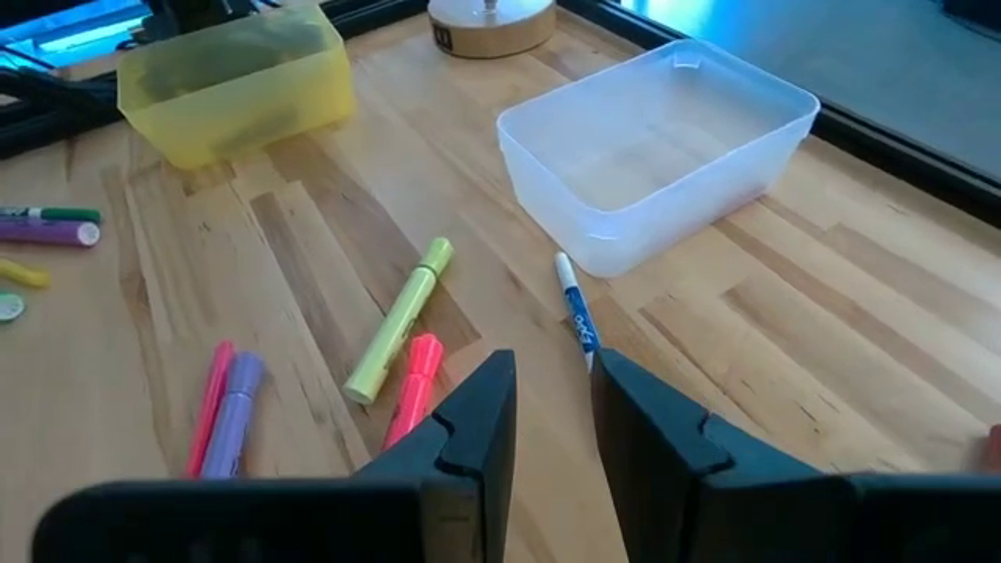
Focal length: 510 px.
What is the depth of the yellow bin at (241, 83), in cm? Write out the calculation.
Real span ≈ 18.2 cm
Opposite edges: (127, 118), (346, 56)
Apparent span = √((346 − 127)² + (118 − 56)²) = 228 px
Distance = focal length × real span / apparent span = 510 × 18.2 / 228 = 40.7 cm
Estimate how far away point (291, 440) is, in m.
0.277
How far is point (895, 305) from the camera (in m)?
0.299
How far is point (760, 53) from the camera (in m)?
2.209
